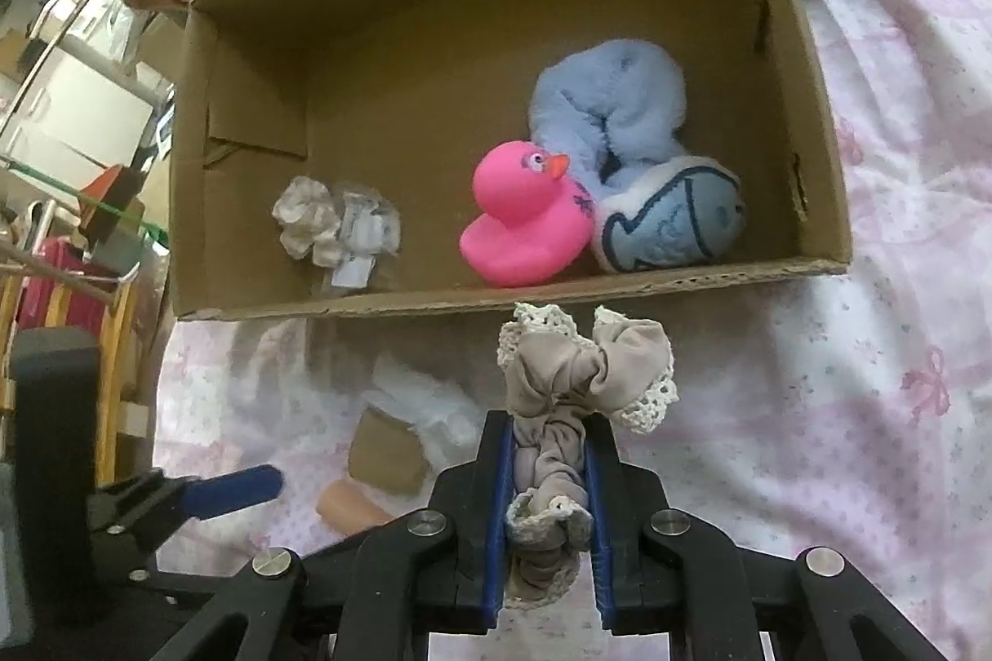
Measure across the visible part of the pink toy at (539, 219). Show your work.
Real span ≈ 3.8 cm
Endpoints: (480, 207), (591, 231)
Apparent span = √((591 - 480)² + (231 - 207)²) = 114 px
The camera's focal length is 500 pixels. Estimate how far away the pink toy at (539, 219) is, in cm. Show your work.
Depth = focal length · real span / apparent span = 500 · 3.8 / 114 = 16.7 cm
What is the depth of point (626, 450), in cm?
18.6
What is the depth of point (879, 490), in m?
0.143
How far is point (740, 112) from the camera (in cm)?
19.8
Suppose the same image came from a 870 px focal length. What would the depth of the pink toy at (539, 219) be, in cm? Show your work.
Depth = focal length · real span / apparent span = 870 · 3.8 / 114 = 29.0 cm
